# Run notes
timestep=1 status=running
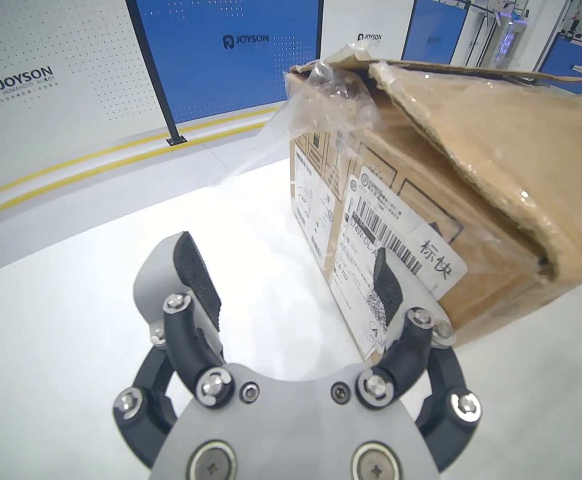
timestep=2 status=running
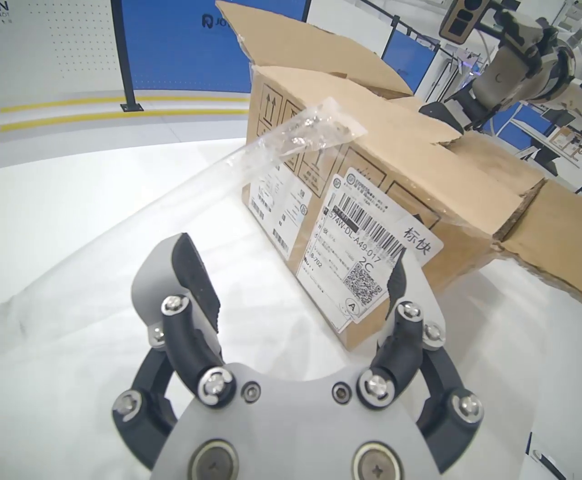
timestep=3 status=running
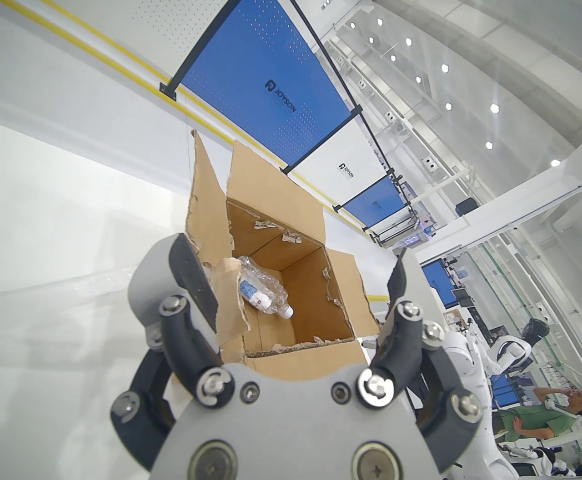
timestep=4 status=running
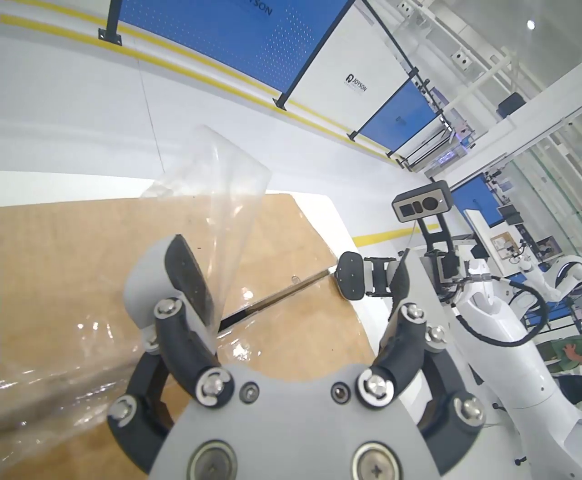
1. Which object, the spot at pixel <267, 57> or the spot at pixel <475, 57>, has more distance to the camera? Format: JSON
{"value": "spot at pixel <475, 57>"}
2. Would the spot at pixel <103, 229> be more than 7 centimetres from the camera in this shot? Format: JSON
{"value": true}
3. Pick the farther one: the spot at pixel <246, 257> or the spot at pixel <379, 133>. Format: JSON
{"value": "spot at pixel <379, 133>"}
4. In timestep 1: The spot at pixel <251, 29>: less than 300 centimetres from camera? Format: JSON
{"value": true}
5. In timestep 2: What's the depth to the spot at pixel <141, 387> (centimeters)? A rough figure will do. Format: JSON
{"value_cm": 7}
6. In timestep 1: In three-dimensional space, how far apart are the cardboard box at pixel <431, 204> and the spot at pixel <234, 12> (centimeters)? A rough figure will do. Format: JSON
{"value_cm": 219}
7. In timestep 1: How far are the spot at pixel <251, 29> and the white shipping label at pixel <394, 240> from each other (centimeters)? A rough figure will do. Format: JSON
{"value_cm": 224}
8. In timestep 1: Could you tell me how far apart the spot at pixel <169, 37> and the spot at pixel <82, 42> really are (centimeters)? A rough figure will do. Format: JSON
{"value_cm": 51}
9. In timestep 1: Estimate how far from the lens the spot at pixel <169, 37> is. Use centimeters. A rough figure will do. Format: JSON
{"value_cm": 134}
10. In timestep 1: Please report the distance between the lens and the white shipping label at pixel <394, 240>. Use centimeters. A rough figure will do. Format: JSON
{"value_cm": 11}
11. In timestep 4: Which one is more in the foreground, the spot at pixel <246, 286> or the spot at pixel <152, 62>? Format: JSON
{"value": "spot at pixel <246, 286>"}
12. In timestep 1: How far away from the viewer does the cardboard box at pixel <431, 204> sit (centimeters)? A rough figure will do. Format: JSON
{"value_cm": 8}
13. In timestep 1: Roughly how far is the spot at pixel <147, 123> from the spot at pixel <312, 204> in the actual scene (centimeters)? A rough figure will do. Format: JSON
{"value_cm": 200}
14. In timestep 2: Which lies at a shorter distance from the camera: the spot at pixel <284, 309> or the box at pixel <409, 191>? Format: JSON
{"value": "box at pixel <409, 191>"}
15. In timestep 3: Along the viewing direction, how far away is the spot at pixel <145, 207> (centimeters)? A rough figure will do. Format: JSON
{"value_cm": 40}
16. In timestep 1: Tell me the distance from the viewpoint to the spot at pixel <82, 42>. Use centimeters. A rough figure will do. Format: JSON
{"value_cm": 110}
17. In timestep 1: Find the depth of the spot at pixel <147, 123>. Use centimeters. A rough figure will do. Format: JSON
{"value_cm": 160}
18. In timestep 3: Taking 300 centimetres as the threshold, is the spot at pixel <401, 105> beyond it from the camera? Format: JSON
{"value": true}
